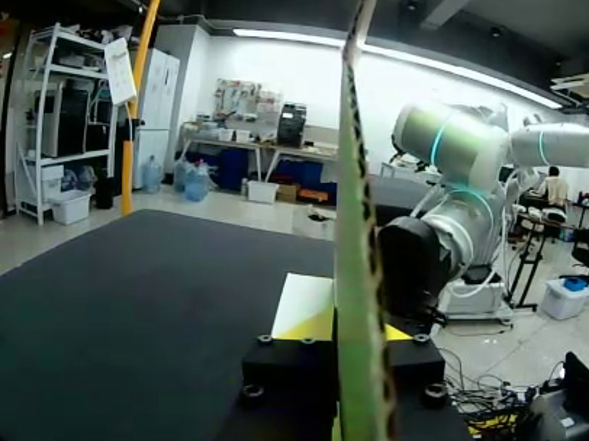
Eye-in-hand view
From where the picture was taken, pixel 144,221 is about 2 feet away.
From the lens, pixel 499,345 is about 5 feet away.
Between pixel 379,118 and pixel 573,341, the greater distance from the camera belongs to pixel 379,118.
